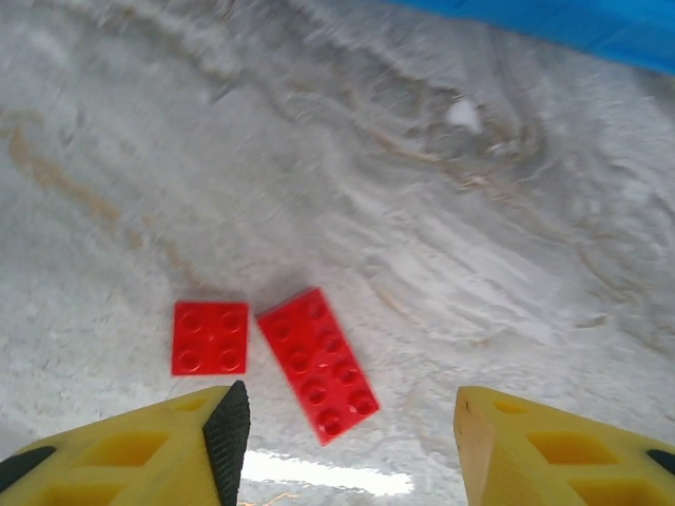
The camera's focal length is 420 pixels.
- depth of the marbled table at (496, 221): 23.5 centimetres
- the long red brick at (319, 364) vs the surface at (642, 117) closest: the long red brick at (319, 364)
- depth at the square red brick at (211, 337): 17.5 centimetres
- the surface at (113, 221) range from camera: 17.8 centimetres
